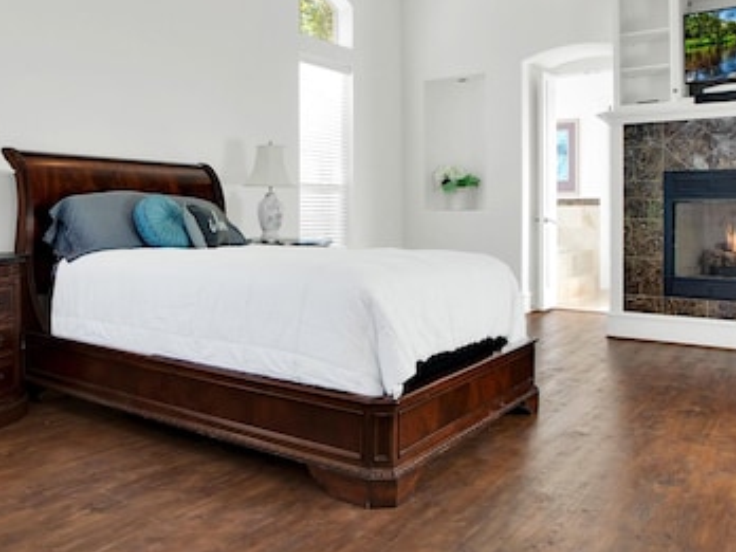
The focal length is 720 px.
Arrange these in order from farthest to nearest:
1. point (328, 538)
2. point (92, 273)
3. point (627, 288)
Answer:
point (627, 288), point (92, 273), point (328, 538)

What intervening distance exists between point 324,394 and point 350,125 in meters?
4.63

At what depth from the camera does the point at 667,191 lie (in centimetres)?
594

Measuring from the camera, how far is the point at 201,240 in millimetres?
3832

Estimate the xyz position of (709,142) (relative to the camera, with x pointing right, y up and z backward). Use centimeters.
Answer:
(248, 101, -578)

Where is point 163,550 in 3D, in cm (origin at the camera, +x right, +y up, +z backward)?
(-59, -79, -205)

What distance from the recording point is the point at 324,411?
251cm

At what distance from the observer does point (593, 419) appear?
3.65m

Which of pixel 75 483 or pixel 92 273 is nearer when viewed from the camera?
pixel 75 483

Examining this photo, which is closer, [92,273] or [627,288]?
[92,273]

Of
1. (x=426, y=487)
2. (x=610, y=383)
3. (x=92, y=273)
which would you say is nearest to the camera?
(x=426, y=487)

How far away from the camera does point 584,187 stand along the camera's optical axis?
988 centimetres

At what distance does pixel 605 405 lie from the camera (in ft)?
12.9

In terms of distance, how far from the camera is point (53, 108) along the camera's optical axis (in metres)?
3.96

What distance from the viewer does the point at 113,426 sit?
320cm

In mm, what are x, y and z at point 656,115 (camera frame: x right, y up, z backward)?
(2169, 1250, -5897)

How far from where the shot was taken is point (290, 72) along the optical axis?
5928 mm

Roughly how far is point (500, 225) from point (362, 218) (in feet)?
4.39

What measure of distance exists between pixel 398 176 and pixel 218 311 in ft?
16.4

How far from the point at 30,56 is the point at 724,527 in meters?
3.84

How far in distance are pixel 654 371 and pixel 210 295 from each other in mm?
3138

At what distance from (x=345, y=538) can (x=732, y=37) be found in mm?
5205
